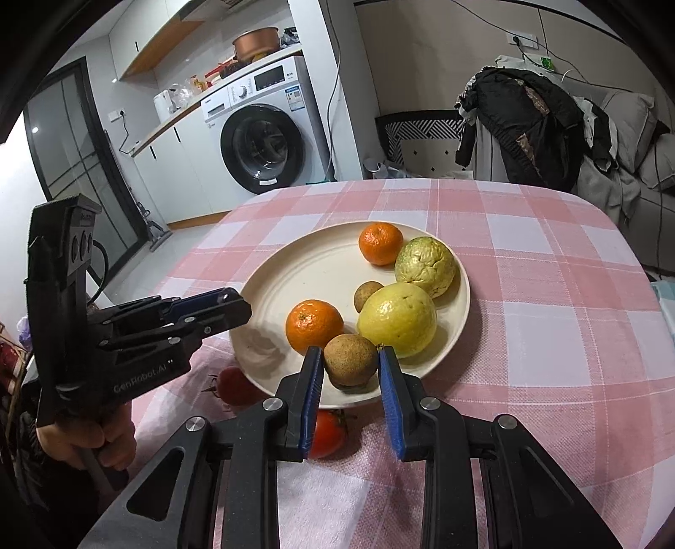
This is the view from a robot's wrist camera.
<question>Give me the range from the camera to point (x=415, y=416). (in centimetres) Round it.</question>
<answer>8</answer>
<question>Give me the range from the camera to point (x=340, y=475). (in centimetres) Round it.</question>
<answer>13</answer>
<question>Give me the range from the camera to point (x=522, y=138). (in centimetres) Round it.</question>
<answer>49</answer>
<question>Give me the range from the camera to point (x=332, y=435). (in centimetres) Round it.</question>
<answer>13</answer>
